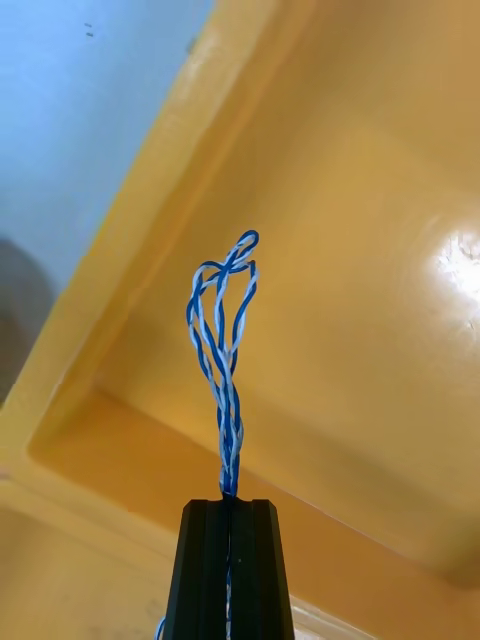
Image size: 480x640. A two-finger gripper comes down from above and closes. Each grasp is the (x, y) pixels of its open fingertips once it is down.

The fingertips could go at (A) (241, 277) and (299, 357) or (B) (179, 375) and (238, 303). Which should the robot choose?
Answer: B

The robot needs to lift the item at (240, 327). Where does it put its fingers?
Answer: [[186, 335], [260, 355]]

